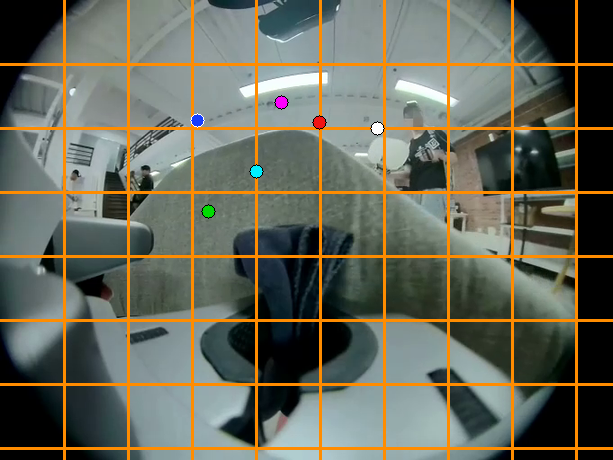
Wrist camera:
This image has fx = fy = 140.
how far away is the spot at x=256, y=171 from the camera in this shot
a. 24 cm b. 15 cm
b
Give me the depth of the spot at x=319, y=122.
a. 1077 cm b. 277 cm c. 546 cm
b
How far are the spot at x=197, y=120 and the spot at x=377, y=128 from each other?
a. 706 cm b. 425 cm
b
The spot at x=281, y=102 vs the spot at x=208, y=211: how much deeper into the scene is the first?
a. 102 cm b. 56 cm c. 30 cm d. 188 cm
d
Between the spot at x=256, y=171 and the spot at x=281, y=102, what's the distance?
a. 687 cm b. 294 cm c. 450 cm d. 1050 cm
b
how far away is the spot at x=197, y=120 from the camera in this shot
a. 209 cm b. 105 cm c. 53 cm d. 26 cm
a
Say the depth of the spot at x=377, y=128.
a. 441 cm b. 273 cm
b
